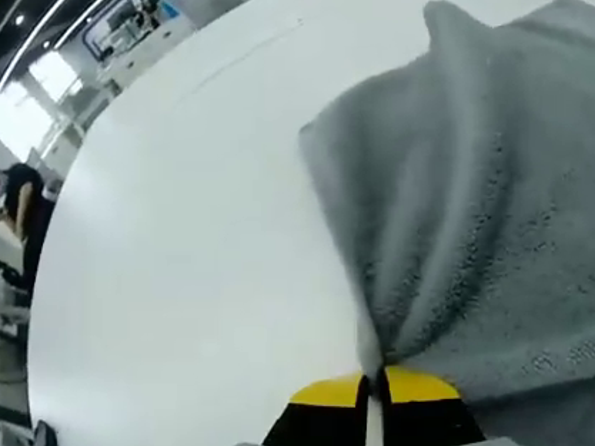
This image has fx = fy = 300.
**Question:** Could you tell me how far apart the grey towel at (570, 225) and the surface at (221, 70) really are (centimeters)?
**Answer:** 45.6

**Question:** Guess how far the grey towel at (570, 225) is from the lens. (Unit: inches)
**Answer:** 3.8

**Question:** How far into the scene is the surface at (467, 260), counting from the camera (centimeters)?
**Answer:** 11.6

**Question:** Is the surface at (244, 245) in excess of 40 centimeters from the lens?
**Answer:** no

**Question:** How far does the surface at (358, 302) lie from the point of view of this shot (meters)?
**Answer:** 0.132

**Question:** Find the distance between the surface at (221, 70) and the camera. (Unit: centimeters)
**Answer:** 40.7

